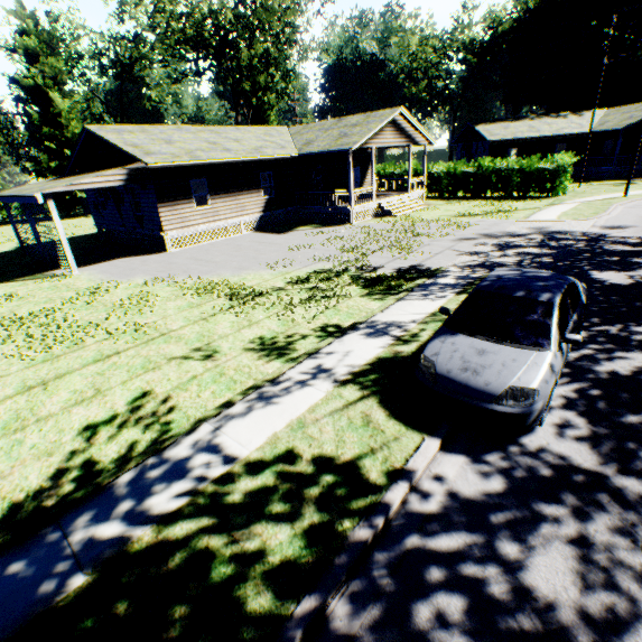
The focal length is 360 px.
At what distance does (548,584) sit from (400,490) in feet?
5.34

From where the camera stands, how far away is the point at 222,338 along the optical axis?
9.12 meters

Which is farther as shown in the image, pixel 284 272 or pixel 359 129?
pixel 359 129

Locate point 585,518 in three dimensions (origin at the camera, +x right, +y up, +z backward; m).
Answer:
(3.01, -2.25, -4.18)

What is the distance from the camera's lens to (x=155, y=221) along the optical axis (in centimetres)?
1912

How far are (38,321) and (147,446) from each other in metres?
8.57

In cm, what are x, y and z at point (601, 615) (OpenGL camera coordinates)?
(253, -267, -333)

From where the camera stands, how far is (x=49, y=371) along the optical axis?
823 centimetres

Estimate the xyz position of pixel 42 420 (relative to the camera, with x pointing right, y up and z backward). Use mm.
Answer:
(-5133, -1829, -6548)

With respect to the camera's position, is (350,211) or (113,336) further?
(350,211)

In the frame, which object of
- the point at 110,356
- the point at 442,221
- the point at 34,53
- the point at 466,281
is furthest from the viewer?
the point at 34,53

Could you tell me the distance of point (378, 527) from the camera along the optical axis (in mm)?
4162

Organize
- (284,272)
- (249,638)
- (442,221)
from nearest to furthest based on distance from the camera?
(249,638)
(284,272)
(442,221)

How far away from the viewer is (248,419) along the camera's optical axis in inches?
237

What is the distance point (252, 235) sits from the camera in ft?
72.7

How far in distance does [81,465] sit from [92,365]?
11.5 feet

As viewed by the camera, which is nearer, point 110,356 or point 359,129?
point 110,356

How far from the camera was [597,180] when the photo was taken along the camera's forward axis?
115ft

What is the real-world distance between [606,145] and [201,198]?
2061 inches

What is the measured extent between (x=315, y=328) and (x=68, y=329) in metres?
7.35

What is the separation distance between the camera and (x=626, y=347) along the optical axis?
7.39 metres

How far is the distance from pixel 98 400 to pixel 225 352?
2.70m

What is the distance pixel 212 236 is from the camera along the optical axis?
21.2 meters
